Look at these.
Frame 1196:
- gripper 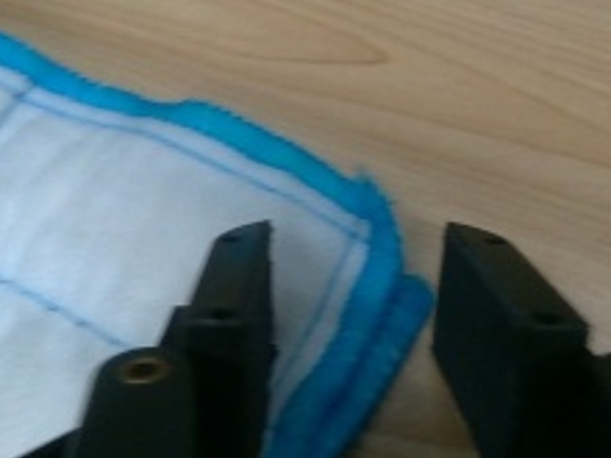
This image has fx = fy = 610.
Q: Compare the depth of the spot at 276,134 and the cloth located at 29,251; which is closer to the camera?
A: the cloth located at 29,251
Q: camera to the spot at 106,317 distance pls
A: 9.4 cm
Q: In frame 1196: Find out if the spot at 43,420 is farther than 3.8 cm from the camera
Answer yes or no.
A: yes
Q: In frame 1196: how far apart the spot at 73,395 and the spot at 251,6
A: 10.2 cm
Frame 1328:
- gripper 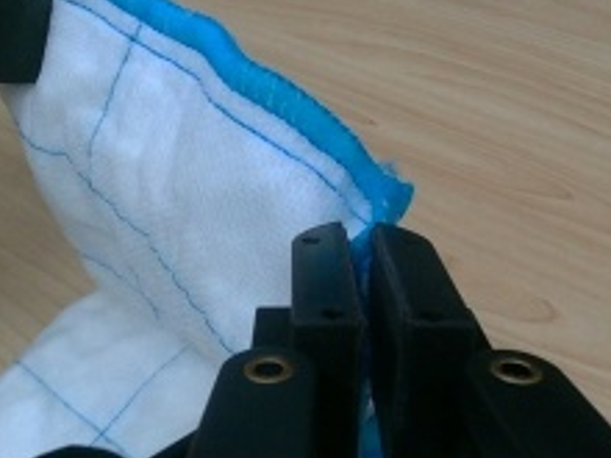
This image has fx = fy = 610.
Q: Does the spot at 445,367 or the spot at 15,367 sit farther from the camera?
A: the spot at 15,367
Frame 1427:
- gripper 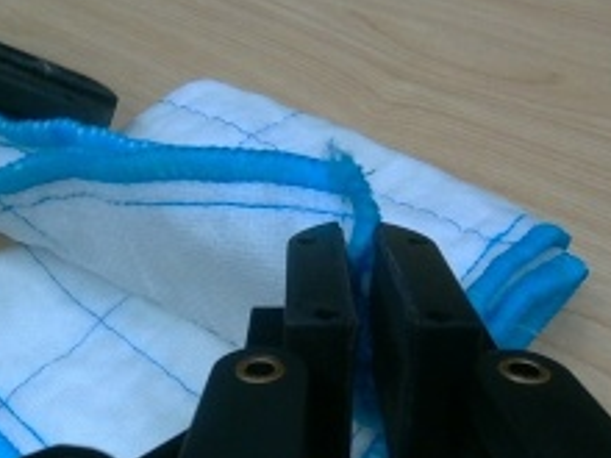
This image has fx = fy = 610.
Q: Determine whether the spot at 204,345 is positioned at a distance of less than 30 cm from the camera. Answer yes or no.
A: yes
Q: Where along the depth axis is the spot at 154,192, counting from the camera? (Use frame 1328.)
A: 14.4 cm
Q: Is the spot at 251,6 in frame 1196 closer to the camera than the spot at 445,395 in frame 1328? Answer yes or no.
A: no
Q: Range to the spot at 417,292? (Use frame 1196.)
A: 9.8 cm
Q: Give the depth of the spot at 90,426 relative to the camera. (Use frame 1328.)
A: 18.9 cm
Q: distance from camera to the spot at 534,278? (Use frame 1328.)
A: 23.5 cm
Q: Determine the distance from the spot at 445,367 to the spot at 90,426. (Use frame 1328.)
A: 15.2 cm
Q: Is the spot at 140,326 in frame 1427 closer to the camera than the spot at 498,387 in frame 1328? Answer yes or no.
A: no
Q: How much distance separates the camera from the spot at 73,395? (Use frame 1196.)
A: 8.8 cm
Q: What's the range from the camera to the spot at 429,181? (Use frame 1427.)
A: 17.6 cm
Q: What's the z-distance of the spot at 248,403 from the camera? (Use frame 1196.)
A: 7.1 cm
